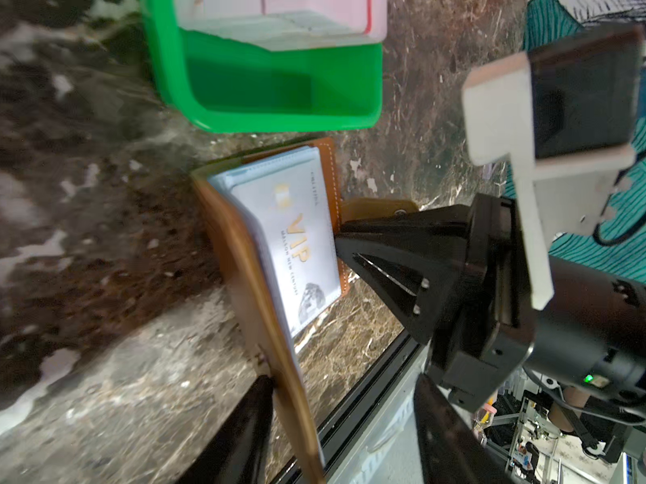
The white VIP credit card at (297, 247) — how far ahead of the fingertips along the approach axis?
I'd say 7.1 cm.
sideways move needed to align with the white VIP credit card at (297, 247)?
Roughly 2.2 cm to the left.
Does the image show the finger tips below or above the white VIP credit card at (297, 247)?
In the image, the finger tips are below the white VIP credit card at (297, 247).
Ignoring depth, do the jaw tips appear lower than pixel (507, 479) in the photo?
No.
